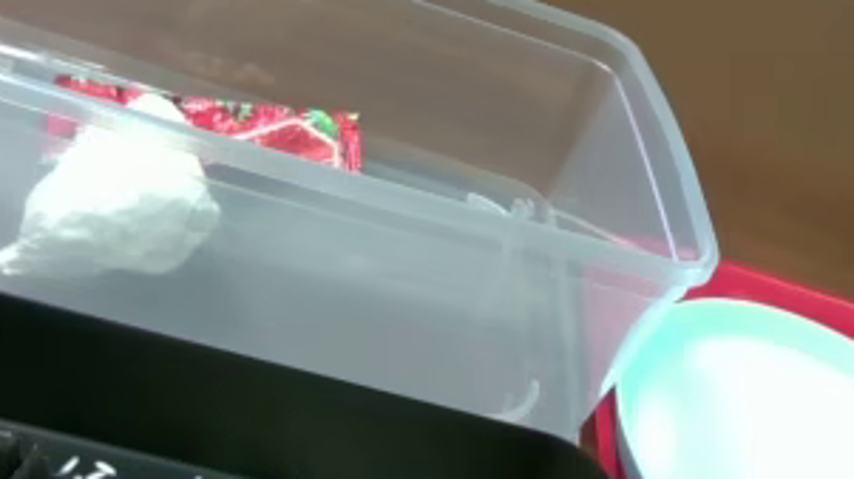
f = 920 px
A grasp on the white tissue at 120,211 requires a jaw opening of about 53 millimetres.
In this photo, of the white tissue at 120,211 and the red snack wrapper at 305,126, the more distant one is the red snack wrapper.
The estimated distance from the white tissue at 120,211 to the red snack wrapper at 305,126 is 173 millimetres.
